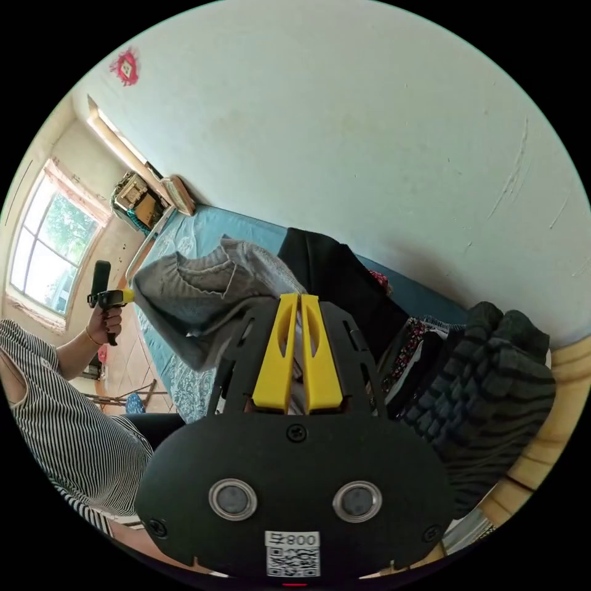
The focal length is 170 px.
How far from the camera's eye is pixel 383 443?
0.040m

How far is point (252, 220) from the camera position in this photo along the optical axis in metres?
0.760

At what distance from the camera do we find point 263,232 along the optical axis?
2.315 ft

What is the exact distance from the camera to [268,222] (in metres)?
0.721

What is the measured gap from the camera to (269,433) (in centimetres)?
4.4

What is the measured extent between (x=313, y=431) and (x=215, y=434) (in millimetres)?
32

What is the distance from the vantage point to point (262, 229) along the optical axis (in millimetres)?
712

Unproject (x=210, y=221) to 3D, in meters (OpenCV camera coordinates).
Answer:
(-0.515, -0.462, 0.890)

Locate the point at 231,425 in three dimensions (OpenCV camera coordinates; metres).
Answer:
(-0.022, 0.041, 0.045)

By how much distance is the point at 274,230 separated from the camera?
690 mm

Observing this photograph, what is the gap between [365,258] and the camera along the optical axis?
581mm

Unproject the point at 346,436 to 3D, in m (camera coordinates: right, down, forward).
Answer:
(0.015, 0.043, 0.043)

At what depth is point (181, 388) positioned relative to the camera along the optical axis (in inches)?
22.34

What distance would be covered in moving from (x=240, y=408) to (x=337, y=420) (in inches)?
1.39
